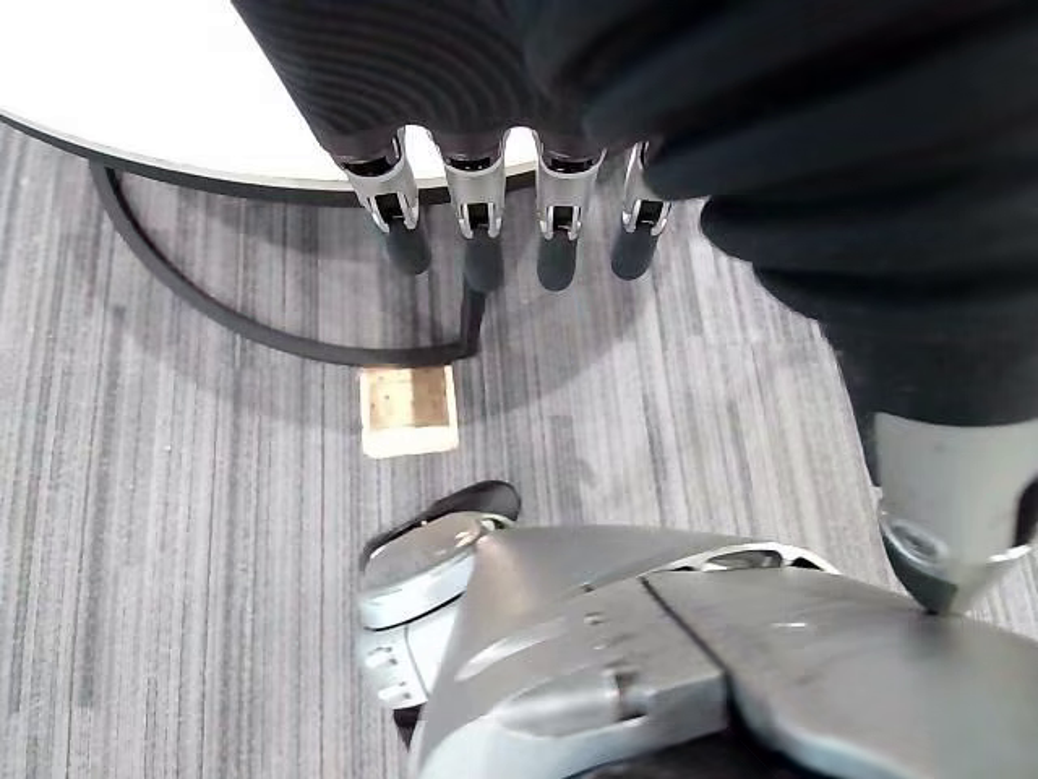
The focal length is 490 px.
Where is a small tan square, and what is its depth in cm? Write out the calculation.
Pixel: (411, 408)
Endpoints: (360, 414), (455, 410)
Size in the image = √((455 − 360)² + (414 − 410)²) = 95 px
Real size ≈ 11.1 cm
Distance = focal length × real size ÷ size in the image = 490 × 11.1 ÷ 95 = 57.3 cm
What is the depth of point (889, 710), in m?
0.080
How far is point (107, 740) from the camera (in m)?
0.483
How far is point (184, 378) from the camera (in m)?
0.557
